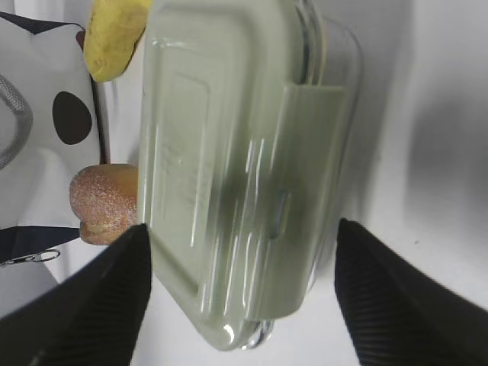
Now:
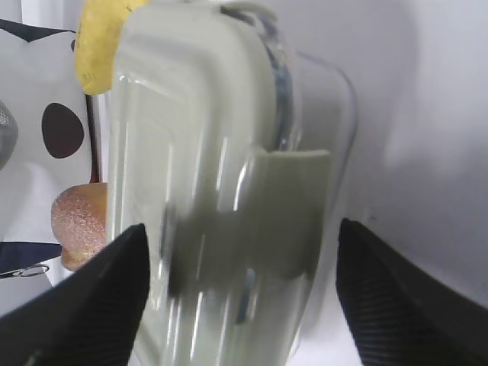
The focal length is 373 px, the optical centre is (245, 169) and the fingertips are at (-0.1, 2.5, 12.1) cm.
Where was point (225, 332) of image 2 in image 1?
[260, 248]
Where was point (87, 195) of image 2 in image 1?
[105, 171]
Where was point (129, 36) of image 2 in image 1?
[162, 5]
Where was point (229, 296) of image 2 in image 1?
[265, 214]
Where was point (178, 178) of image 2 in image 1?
[216, 122]
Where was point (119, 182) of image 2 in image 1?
[152, 141]
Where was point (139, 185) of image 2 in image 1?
[174, 139]
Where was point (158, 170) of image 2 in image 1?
[195, 120]
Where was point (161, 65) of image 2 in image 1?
[197, 24]
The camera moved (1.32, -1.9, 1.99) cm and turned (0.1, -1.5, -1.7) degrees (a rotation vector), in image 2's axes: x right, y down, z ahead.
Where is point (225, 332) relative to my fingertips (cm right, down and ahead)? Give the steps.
Same point in image 1: (260, 248)
Lens distortion: small
With the camera's turn undone = (260, 248) rotated by (-0.1, 1.5, 1.7) degrees = (267, 249)
Shift in y = 249 - 332 = -83 px
Pixels from centre = 249 - 169 = 80 px
Depth = (focal length * move down - pixels from centre * move ahead) / shift = (373 * (-1.9) - 80 * 1.99) / (-83) = (-708.7 - 159.2) / (-83) = -867.9 / (-83) = 10.5 cm
Right of the camera = (x - centre x) * depth / focal length = (225 - 245) * 10.5 / 373 = -0.6 cm
Down from the camera = (y - centre y) * depth / focal length = (332 - 169) * 10.5 / 373 = 4.6 cm
From the fingertips = (right, down, depth) - fingertips = (-0.6, 4.6, 10.5) - (-0.1, 2.5, 12.1) = (-0.5, 2.1, -1.6) cm
If I closed now, would that point be between the fingertips? maybe
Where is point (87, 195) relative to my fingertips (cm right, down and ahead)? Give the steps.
Same point in image 1: (105, 171)
Lens distortion: small
With the camera's turn undone = (105, 171) rotated by (-0.1, 1.5, 1.7) degrees = (116, 168)
Shift in x = 116 - 87 = 29 px
Pixels from centre = 116 - 245 = -129 px
Depth = (focal length * move right - pixels from centre * move ahead) / shift = (373 * 1.32 - (-129) * 1.99) / 29 = (492.36 - (-256.71)) / 29 = 749.07 / 29 = 25.8 cm
Right of the camera = (x - centre x) * depth / focal length = (87 - 245) * 25.8 / 373 = -10.9 cm
Down from the camera = (y - centre y) * depth / focal length = (195 - 169) * 25.8 / 373 = 1.8 cm
From the fingertips = (right, down, depth) - fingertips = (-10.9, 1.8, 25.8) - (-0.1, 2.5, 12.1) = (-10.8, -0.7, 13.7) cm
If I closed now, would that point be between the fingertips? no
